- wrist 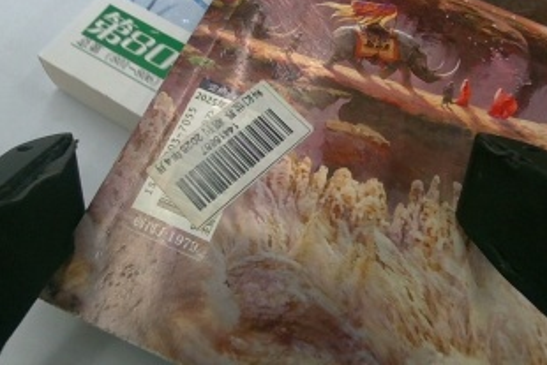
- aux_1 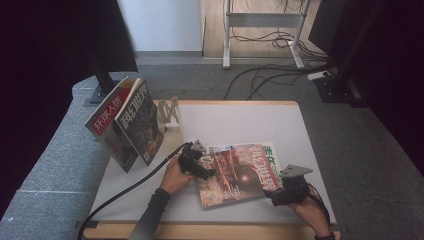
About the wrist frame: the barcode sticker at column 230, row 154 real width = 1.8 cm
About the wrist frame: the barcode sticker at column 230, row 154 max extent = 3.7 cm
